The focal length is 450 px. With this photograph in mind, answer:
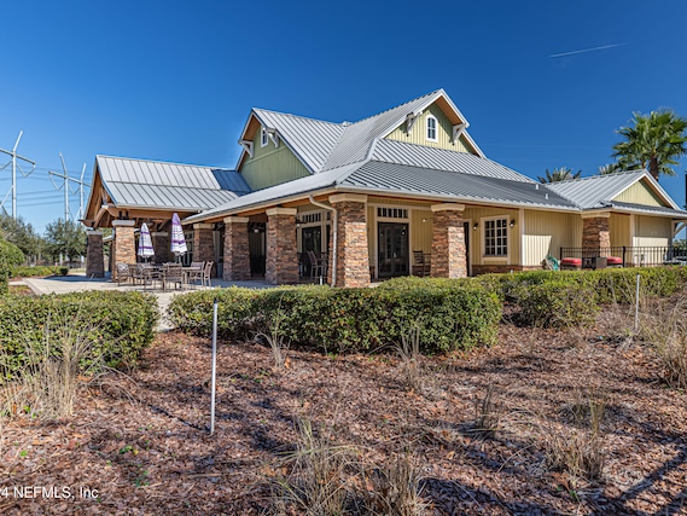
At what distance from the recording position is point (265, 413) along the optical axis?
3.77 meters

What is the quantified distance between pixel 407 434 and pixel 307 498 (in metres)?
0.90

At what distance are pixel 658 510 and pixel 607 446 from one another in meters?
0.72

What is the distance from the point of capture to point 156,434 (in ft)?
11.1

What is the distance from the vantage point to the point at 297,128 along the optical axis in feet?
68.5

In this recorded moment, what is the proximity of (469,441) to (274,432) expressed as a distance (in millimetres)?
1466

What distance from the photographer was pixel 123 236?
18509 mm

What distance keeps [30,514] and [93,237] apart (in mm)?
24664

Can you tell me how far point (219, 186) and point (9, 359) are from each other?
19.1 m

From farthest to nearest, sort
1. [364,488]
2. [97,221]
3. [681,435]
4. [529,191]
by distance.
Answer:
[97,221]
[529,191]
[681,435]
[364,488]

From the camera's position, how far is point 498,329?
649 cm

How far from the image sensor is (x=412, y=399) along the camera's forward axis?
408 cm

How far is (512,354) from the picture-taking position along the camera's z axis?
18.6 ft

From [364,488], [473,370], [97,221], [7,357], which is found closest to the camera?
[364,488]

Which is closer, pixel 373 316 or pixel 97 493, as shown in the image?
pixel 97 493

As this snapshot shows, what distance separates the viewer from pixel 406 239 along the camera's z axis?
18.0m

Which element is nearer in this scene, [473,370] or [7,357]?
[7,357]

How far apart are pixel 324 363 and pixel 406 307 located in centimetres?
124

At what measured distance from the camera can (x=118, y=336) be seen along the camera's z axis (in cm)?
474

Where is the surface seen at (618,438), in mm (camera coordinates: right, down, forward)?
(2131, 1391, 3414)

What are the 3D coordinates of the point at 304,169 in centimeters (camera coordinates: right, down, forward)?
(-157, -360, 1822)

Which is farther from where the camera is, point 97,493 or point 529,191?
point 529,191

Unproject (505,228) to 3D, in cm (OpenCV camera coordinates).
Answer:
(627, -113, 1717)
